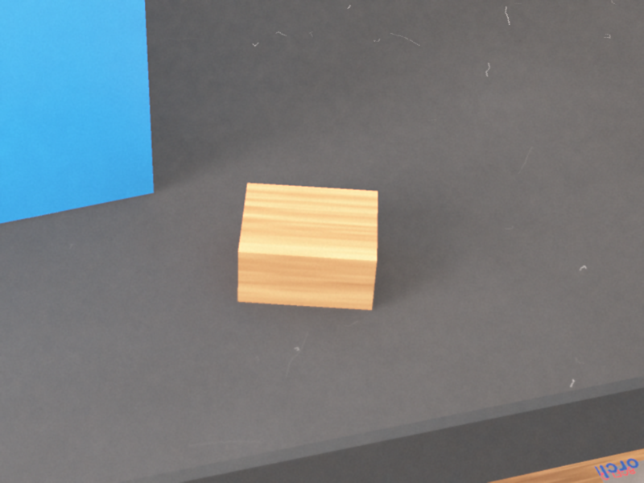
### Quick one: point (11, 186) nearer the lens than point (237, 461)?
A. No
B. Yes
A

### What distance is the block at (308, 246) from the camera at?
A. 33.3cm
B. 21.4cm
A

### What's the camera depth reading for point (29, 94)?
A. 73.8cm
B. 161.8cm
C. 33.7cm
C

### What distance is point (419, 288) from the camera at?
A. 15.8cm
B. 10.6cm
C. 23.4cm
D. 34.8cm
D

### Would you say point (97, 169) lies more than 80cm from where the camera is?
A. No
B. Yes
A

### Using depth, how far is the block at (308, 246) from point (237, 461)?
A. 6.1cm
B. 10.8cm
A

